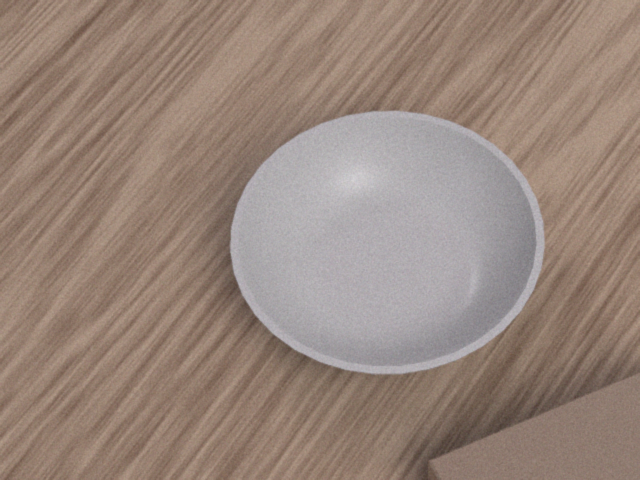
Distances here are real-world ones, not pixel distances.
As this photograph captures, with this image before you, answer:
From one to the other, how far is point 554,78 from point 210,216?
6.04 inches

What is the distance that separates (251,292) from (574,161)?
14.8cm

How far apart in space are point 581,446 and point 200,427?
0.458 ft

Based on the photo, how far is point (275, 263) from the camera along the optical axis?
2.183 feet

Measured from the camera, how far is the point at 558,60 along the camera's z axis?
28.61 inches

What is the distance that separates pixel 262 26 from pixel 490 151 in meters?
0.130

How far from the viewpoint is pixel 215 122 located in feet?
2.354

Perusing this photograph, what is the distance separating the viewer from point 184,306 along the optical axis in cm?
67.0

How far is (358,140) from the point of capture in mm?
683

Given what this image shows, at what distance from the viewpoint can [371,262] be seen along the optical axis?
0.672 metres

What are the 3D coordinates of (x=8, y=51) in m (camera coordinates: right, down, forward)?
(-0.132, -0.080, 0.744)

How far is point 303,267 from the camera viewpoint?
0.671m

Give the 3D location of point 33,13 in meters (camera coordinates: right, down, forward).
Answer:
(-0.123, -0.097, 0.755)

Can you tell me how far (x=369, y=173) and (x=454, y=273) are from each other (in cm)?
5.4

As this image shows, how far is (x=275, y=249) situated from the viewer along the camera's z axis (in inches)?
26.31

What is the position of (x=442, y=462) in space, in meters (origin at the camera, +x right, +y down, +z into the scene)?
(0.042, 0.076, 0.597)

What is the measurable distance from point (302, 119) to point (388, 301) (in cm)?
9.6

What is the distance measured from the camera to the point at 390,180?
2.254ft
